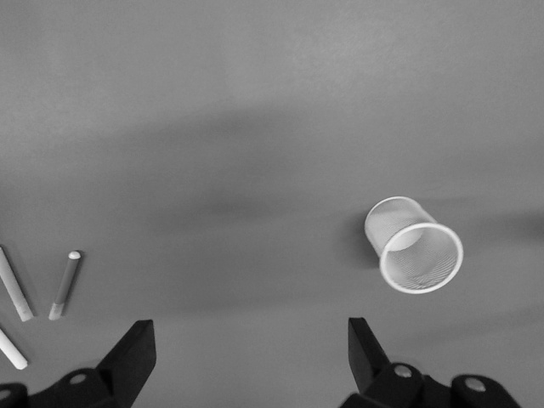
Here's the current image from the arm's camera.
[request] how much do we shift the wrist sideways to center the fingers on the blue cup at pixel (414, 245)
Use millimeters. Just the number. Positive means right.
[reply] 205
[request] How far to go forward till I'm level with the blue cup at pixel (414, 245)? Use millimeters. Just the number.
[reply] 280
